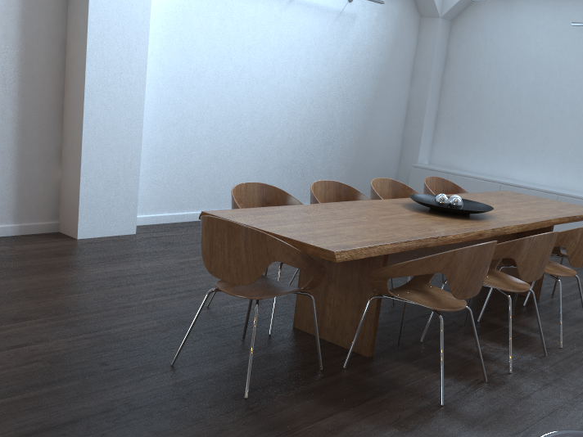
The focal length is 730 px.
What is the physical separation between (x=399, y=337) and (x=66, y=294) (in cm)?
216

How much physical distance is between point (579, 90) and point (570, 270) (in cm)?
436

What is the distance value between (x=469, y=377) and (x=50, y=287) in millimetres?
2751

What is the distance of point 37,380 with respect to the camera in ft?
11.2

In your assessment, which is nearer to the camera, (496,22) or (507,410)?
(507,410)

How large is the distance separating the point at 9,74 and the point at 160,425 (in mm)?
3735

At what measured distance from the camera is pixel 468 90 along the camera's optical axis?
9701 millimetres

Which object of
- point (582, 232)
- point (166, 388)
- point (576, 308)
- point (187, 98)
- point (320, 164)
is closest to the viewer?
point (166, 388)

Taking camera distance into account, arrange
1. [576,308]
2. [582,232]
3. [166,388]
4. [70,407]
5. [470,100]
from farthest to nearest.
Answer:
[470,100] > [576,308] > [582,232] > [166,388] > [70,407]

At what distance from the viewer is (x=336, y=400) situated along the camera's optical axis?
11.7 feet

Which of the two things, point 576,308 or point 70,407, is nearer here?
point 70,407

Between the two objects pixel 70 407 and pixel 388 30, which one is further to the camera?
pixel 388 30

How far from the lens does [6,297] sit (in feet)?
14.9

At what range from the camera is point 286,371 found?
3867mm

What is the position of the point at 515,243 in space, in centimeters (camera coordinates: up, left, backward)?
(-14, -129, -416)

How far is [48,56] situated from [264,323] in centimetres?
303

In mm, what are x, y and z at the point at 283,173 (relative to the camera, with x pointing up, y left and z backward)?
(512, 89, -8414)

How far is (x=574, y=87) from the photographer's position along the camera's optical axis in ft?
28.8

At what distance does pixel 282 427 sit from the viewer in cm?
322

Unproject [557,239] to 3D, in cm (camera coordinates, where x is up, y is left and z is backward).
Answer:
(-14, -175, -475)

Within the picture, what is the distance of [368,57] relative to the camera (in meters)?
9.14

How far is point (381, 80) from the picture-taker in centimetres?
944

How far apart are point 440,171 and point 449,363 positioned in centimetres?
559
